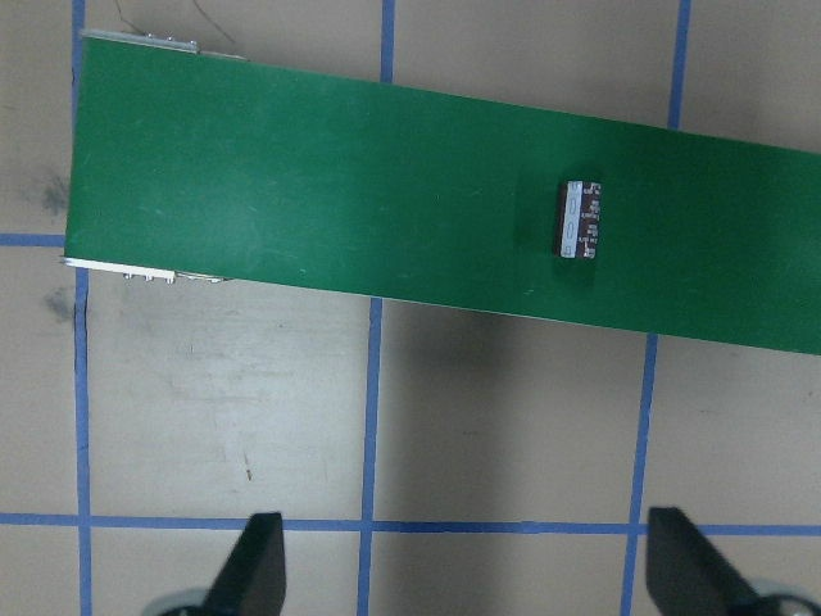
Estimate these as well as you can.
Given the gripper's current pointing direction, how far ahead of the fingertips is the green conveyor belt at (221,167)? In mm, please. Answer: For the fingertips to be even with the green conveyor belt at (221,167), the arm must advance 270 millimetres.
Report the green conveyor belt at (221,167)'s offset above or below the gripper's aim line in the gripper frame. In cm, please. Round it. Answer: For the arm to point straight at the green conveyor belt at (221,167), its up/down shift in the gripper's own frame is 13 centimetres up.
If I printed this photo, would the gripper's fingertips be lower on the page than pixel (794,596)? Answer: No.
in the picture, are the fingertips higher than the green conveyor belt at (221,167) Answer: No.
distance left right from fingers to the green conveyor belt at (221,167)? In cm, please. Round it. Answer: To be in line with the green conveyor belt at (221,167), the fingertips should slide 15 centimetres left.
